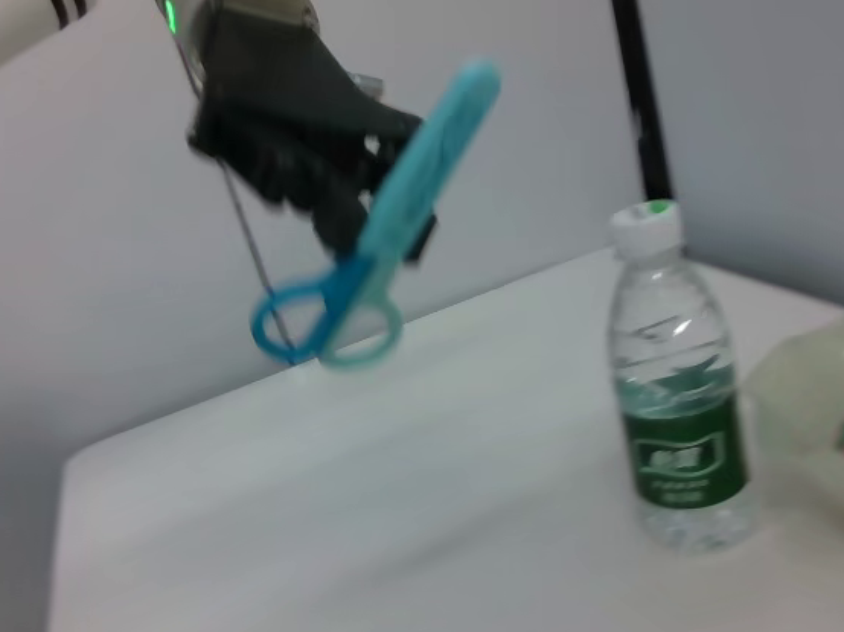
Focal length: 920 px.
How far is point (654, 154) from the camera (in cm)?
93.2
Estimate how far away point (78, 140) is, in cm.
78.7
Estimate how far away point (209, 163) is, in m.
0.82
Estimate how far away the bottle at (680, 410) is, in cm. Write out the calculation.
Physical size ≈ 18.0 cm
Endpoints: (646, 202), (704, 549)
Size in pixels = sqrt((704 - 646)^2 + (549 - 202)^2) = 352 px
Depth = focal length * physical size / size in pixels = 920 * 18.0 / 352 = 47.0 cm
